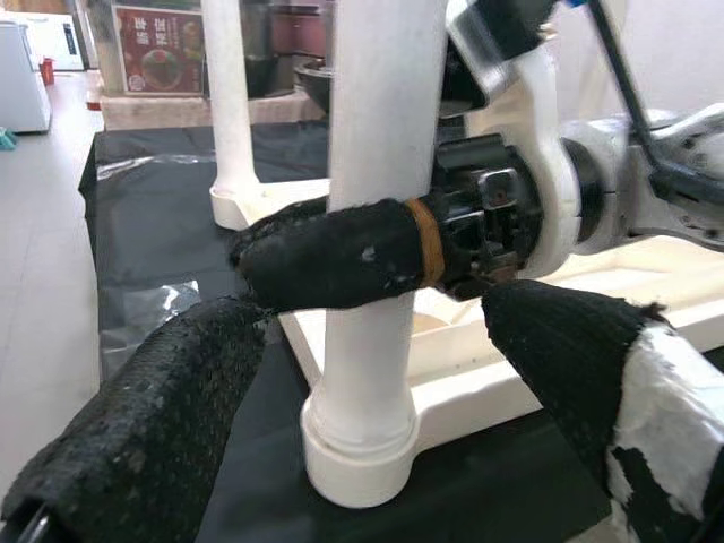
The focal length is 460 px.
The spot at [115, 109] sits 104.3 cm from the camera.
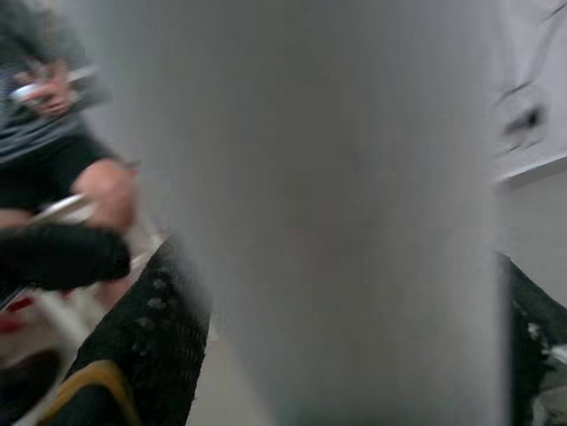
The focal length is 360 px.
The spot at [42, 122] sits 90.5 cm from the camera.
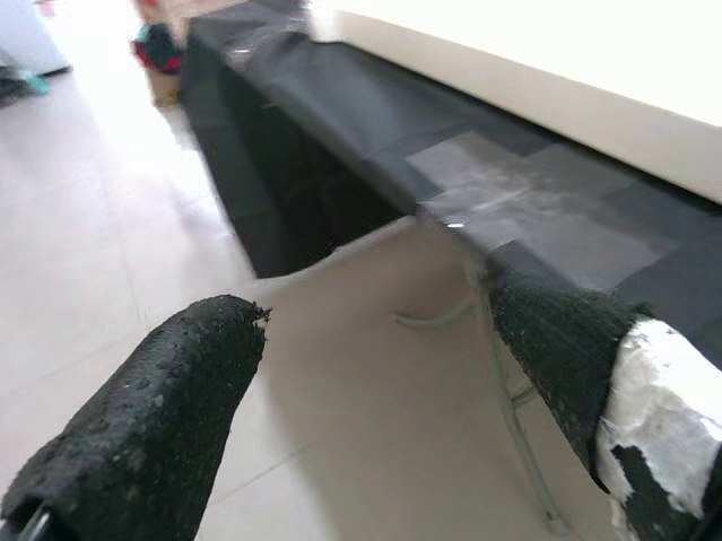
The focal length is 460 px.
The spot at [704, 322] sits 17.2 cm from the camera.
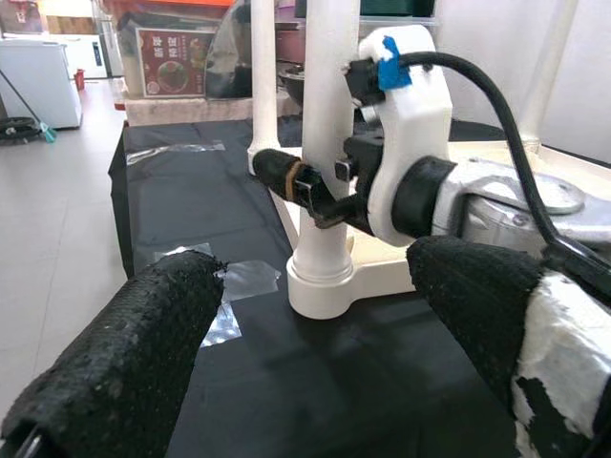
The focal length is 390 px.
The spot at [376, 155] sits 21.4 cm from the camera.
